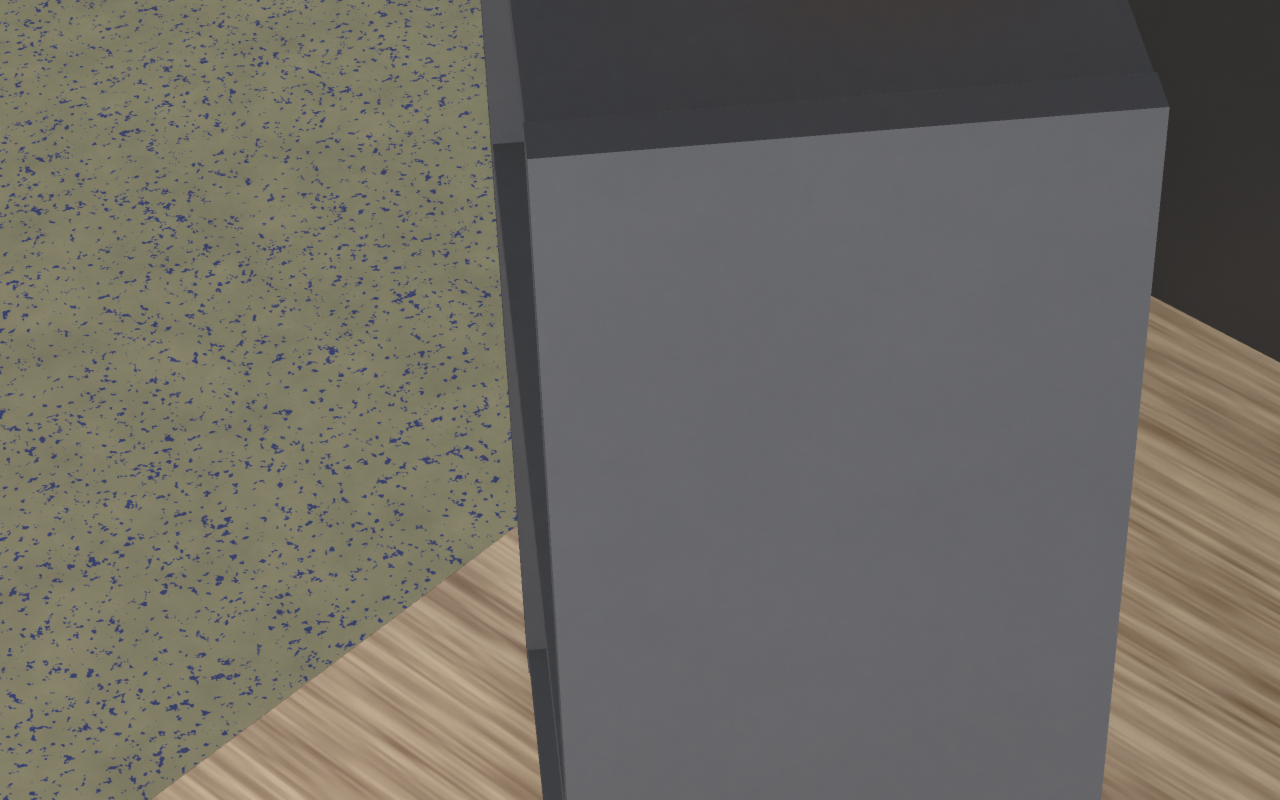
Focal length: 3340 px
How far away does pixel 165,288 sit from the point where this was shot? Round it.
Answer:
301 cm
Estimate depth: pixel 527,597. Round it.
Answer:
137 cm
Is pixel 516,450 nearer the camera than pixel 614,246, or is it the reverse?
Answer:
pixel 614,246
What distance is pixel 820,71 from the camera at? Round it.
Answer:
80 cm
